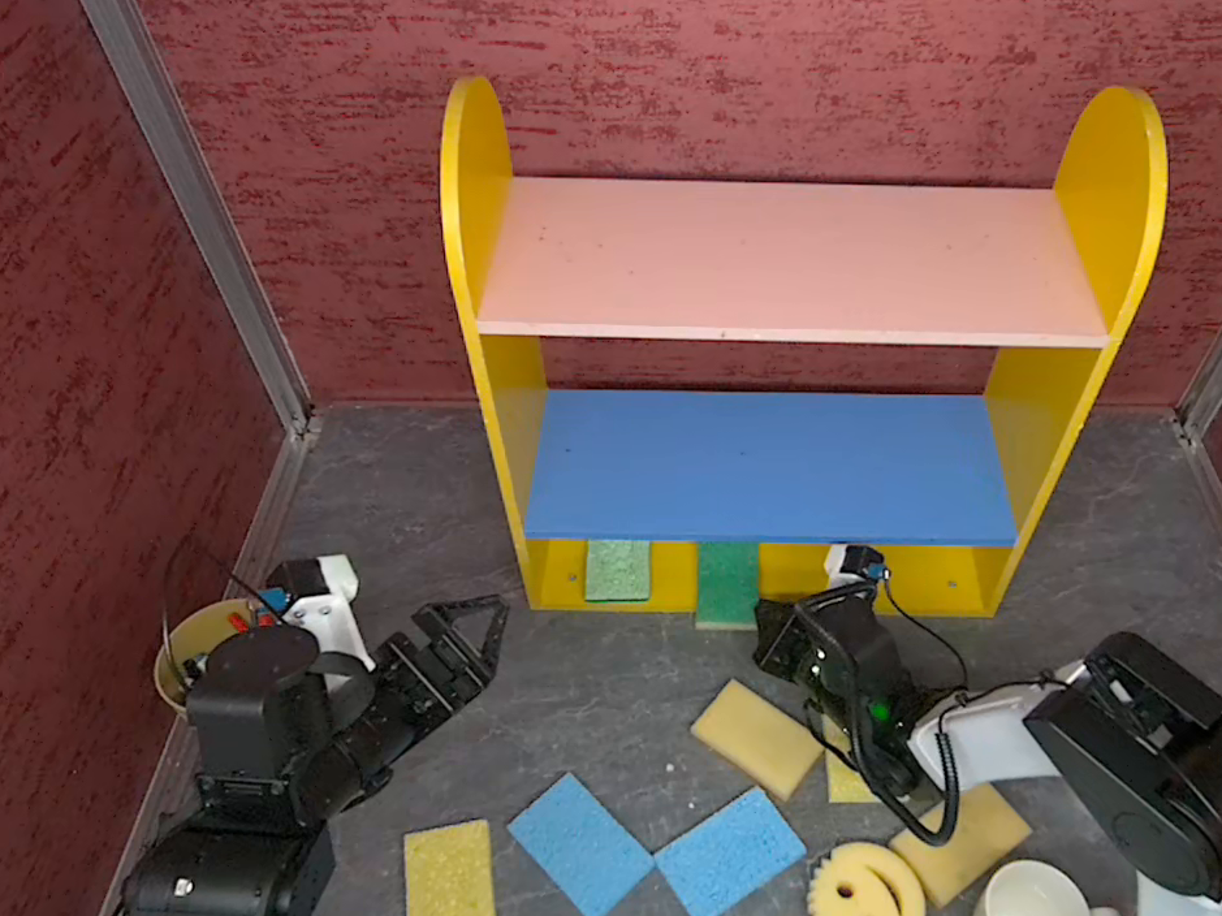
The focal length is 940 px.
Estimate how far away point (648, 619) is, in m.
1.030
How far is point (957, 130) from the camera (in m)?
0.964
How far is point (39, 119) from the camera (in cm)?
79.5
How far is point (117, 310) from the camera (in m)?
0.902
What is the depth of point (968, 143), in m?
0.979
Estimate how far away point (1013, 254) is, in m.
0.793
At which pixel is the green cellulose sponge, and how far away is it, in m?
(616, 569), 1.039 m
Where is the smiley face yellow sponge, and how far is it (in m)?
(867, 899), 0.817 m
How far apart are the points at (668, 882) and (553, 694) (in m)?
0.230
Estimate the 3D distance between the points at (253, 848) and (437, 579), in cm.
60.8
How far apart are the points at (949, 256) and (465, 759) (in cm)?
65.1
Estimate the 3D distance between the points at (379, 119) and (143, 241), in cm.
26.8
